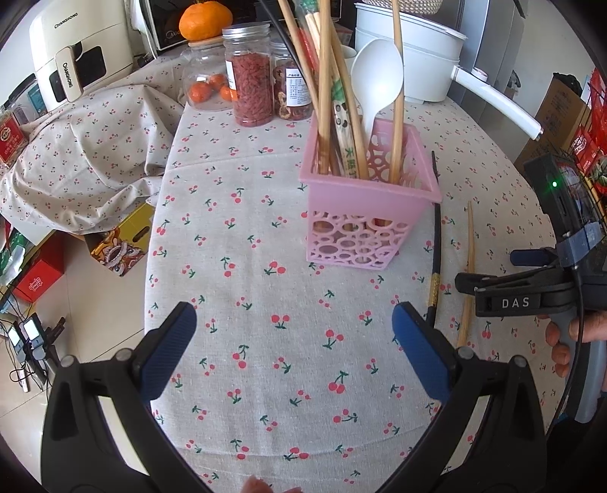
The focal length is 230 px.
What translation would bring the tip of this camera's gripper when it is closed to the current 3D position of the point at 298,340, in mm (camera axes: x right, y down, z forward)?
(4, 42, 32)

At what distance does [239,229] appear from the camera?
21.5 cm

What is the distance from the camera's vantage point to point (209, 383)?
5.64 inches

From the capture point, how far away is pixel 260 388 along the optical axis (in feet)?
0.47

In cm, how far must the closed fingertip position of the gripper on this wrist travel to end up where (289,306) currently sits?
5.0

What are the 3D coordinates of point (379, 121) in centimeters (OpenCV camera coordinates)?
(6.1, -8.2, 14.3)

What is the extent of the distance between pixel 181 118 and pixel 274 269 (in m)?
0.32

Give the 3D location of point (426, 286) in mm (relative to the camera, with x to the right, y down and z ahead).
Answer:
(118, 42, 180)

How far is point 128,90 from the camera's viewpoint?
0.29 m

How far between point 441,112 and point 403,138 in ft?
1.13

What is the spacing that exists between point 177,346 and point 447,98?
25.11 inches

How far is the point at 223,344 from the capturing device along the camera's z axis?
6.33 inches

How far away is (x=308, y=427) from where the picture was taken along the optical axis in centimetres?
12.6

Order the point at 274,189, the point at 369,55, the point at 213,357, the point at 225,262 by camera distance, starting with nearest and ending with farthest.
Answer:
the point at 369,55 → the point at 213,357 → the point at 225,262 → the point at 274,189

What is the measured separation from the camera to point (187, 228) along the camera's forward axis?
21.5 cm

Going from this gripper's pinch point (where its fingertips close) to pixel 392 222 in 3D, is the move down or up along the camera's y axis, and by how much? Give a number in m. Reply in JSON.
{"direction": "up", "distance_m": 0.045}

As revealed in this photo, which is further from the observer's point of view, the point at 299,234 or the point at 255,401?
the point at 299,234

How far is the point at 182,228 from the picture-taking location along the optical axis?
8.46 inches

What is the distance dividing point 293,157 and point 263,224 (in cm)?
9.7

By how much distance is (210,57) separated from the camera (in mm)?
254

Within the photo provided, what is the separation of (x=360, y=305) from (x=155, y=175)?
0.51 m

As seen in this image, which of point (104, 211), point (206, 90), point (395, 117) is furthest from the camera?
point (104, 211)

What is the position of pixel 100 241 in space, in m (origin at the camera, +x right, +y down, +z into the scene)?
(-0.466, 0.008, 0.422)

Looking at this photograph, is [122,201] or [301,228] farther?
[122,201]

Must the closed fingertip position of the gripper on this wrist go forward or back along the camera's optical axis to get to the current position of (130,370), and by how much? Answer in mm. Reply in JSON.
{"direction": "back", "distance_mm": 76}

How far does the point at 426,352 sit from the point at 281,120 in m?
0.32

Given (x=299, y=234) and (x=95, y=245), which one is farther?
(x=95, y=245)
